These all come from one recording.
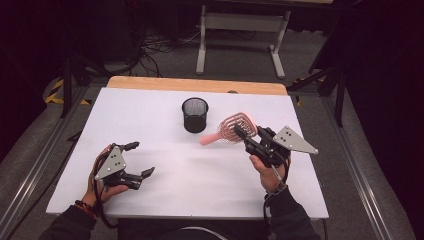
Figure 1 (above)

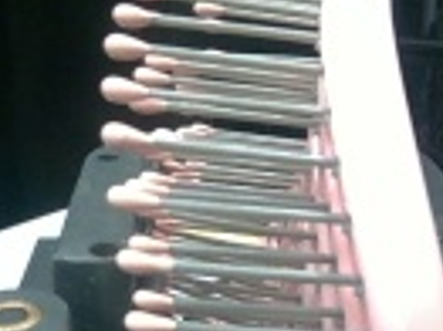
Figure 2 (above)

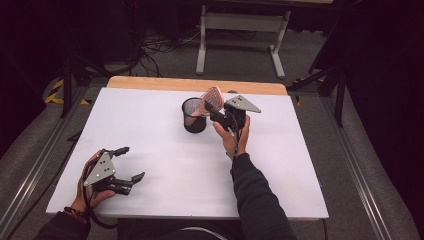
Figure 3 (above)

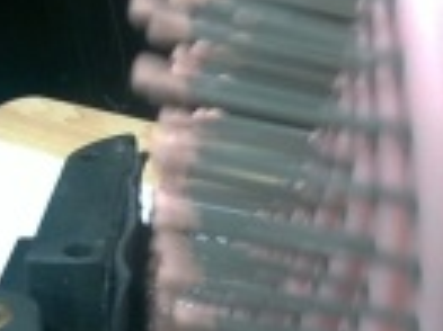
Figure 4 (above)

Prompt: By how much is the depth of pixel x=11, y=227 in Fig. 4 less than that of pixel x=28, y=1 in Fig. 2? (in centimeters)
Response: 102 cm

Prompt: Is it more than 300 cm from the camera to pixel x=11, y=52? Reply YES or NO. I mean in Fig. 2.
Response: NO

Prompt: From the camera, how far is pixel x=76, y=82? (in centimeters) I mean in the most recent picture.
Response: roughly 147 cm

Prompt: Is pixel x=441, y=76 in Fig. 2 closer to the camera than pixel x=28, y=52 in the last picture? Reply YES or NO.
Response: NO

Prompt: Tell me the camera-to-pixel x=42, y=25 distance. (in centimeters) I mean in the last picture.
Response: roughly 148 cm

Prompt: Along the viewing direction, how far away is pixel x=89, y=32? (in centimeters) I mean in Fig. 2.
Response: roughly 153 cm

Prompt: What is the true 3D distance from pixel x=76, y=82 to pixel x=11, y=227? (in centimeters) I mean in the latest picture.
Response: roughly 110 cm

